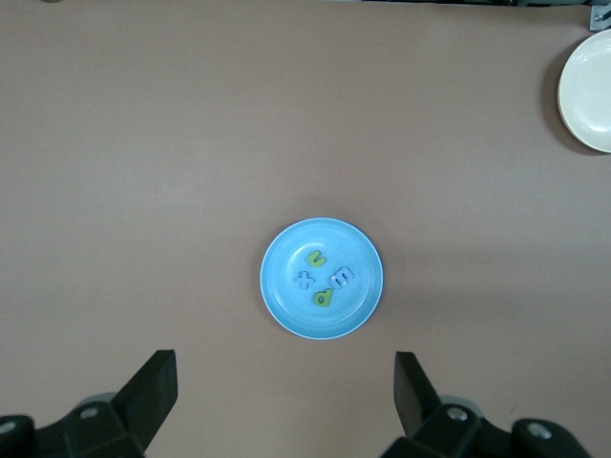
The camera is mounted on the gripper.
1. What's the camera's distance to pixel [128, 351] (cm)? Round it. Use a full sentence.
Pixel [128, 351] sits 62 cm from the camera.
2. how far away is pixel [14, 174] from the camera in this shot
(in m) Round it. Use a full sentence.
From the viewpoint of this photo, pixel [14, 174] is 0.61 m away.
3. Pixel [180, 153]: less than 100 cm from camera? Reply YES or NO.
YES
